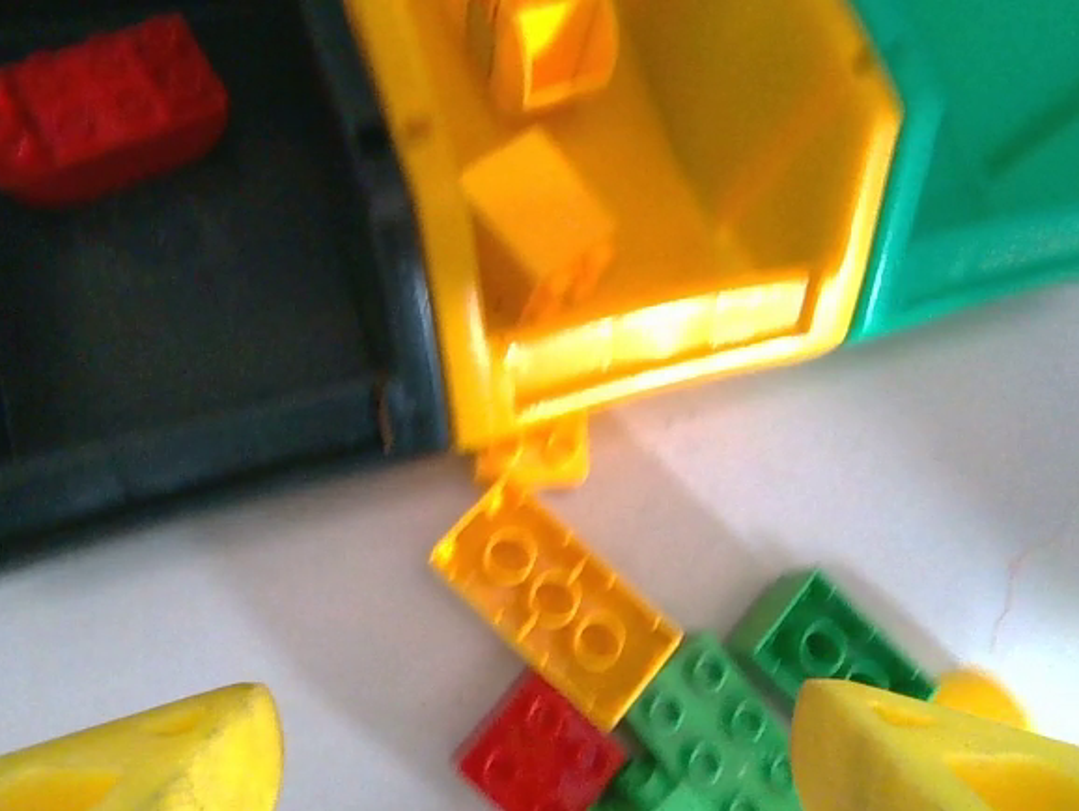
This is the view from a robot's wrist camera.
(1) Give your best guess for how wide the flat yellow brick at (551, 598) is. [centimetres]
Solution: Looks like 3.2 centimetres.
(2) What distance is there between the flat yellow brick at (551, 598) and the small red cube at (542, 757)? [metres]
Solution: Straight line: 0.039 metres.
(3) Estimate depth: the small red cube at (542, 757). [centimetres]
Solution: 18.1 centimetres, roughly.
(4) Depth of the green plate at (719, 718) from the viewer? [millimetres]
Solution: Around 192 millimetres.
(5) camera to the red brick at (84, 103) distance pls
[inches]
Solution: Somewhere near 7.9 inches.
